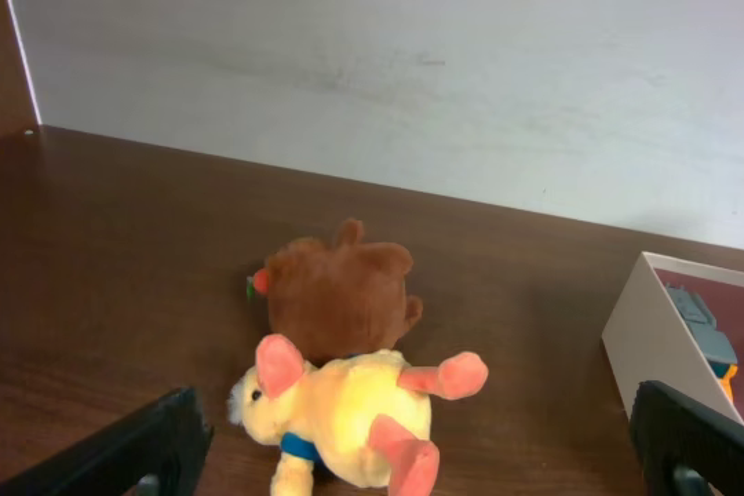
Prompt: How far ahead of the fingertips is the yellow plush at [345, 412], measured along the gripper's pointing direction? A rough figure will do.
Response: 9 centimetres.

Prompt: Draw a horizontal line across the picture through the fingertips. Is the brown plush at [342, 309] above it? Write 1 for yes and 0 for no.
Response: 1.

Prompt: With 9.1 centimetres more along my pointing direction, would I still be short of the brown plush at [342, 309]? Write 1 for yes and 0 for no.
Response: 1

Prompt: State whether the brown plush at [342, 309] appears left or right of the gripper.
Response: Left.

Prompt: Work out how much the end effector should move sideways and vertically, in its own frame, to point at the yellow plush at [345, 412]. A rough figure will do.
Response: Left 4 centimetres, down 10 centimetres.

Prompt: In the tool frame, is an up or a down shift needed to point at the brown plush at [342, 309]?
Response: Down.

